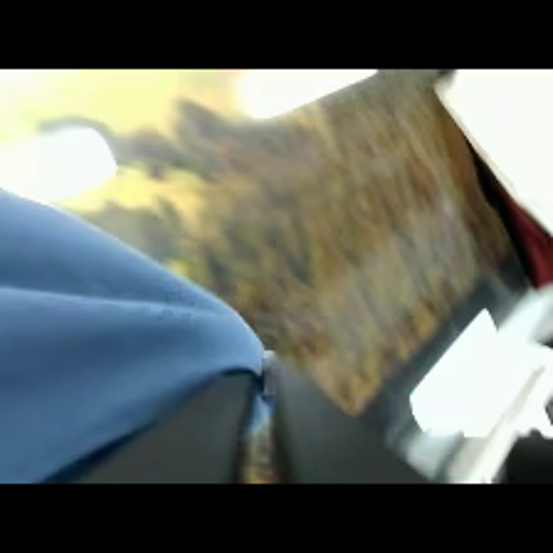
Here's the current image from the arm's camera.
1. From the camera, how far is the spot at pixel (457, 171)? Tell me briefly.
Maybe 771 millimetres.
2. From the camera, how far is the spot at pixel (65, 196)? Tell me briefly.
Maybe 433 millimetres.
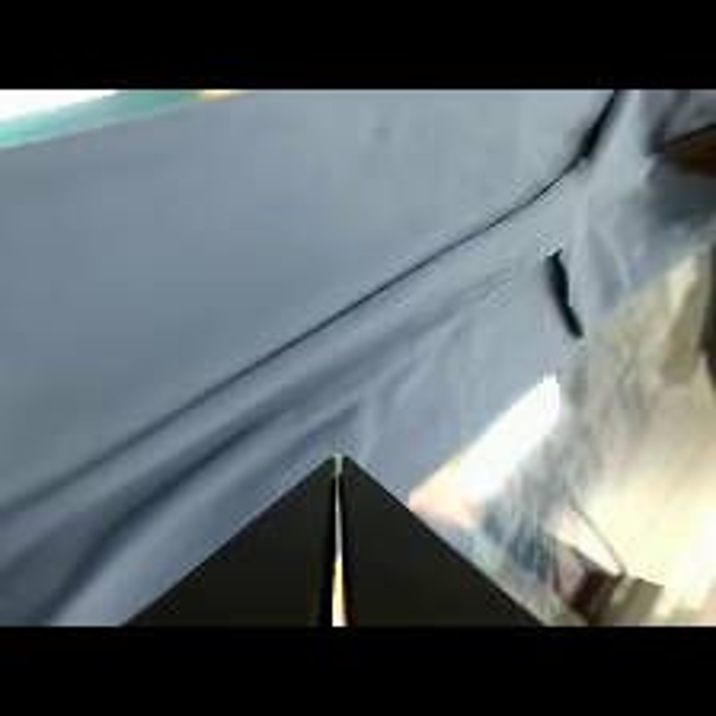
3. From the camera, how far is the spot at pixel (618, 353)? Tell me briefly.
Maybe 545 millimetres.
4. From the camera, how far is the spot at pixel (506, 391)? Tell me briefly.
Maybe 444 millimetres.
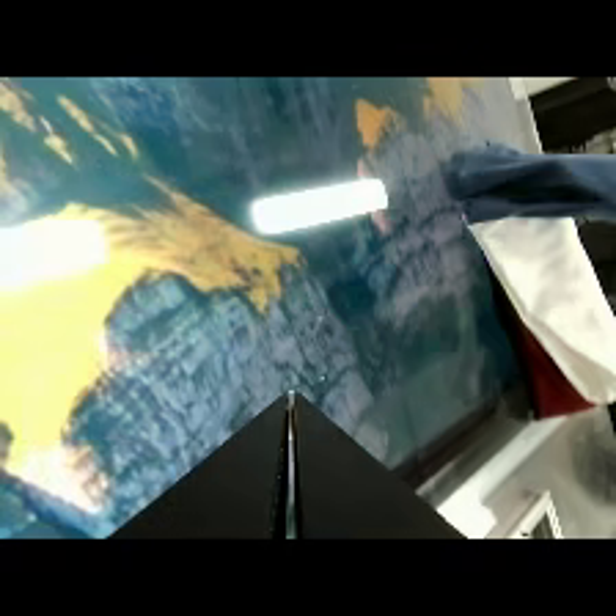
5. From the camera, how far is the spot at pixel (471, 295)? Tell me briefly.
Maybe 901 millimetres.
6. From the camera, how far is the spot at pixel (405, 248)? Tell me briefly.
Maybe 804 millimetres.
